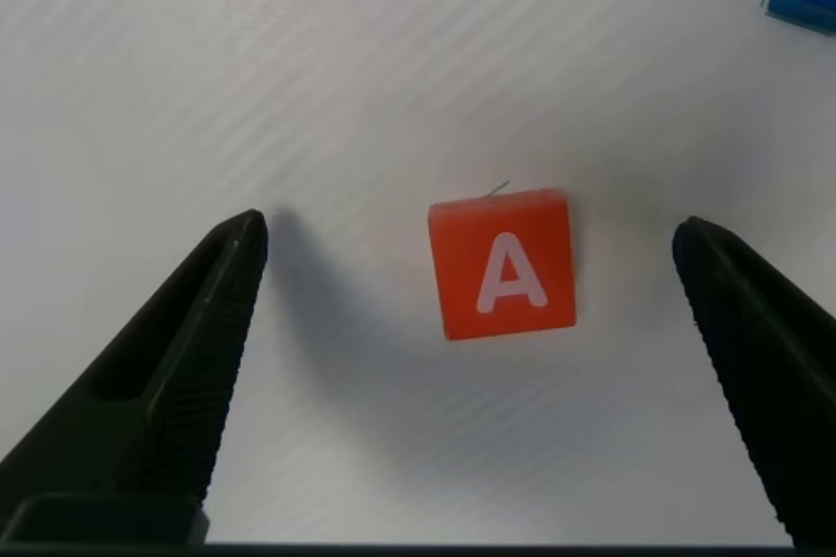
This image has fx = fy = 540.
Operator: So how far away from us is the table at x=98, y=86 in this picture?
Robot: 12 cm
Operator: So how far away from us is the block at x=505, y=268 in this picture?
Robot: 12 cm
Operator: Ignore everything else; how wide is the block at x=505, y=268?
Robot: 3 cm
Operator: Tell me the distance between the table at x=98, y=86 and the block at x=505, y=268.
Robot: 10 cm
